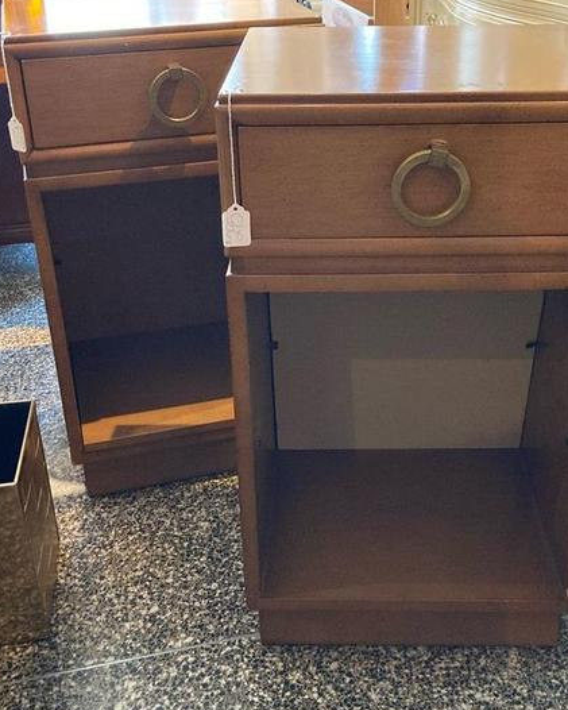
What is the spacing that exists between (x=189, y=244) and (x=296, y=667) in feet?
2.69

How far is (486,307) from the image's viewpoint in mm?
1238

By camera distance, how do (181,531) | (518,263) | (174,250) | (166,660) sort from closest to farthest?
1. (518,263)
2. (166,660)
3. (181,531)
4. (174,250)

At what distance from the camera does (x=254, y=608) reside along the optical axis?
111cm

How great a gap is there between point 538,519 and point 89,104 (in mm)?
848

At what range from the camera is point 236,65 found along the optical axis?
3.02 feet

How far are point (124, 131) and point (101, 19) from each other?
0.57ft

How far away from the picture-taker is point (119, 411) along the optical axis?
151 cm

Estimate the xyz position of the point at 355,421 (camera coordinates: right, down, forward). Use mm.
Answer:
(111, 103, 1336)

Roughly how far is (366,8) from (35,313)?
1.37 meters

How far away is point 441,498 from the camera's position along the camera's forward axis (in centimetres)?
127

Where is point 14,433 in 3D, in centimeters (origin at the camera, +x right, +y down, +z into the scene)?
(-39, 12, 128)

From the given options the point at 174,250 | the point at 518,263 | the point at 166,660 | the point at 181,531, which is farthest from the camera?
the point at 174,250

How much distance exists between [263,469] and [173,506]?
0.32 meters

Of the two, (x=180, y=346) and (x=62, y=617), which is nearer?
(x=62, y=617)

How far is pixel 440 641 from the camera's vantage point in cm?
115

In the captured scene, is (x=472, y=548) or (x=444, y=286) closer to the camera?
(x=444, y=286)

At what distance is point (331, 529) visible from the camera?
1.22m

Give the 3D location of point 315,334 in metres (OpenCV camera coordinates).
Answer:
(0.04, -0.03, 1.25)

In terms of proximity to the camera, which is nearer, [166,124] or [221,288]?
[166,124]

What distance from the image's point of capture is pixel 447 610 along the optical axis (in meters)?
1.11

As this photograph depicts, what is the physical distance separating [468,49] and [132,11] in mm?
578

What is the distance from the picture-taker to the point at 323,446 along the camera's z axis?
1364 millimetres
